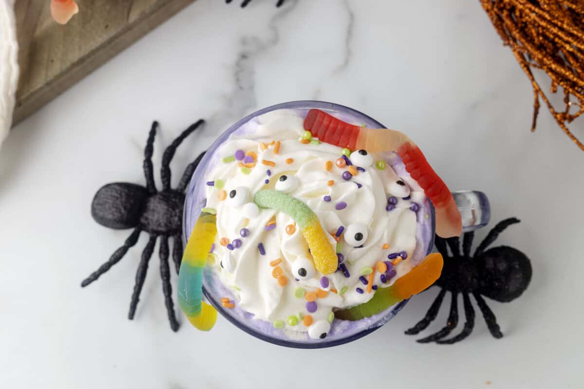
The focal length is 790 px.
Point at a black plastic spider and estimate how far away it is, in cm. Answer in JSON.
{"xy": [148, 217], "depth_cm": 33.1}
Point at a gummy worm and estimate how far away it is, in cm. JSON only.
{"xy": [403, 150], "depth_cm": 27.3}
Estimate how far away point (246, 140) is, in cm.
28.0
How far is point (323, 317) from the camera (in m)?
0.273
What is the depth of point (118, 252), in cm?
33.3
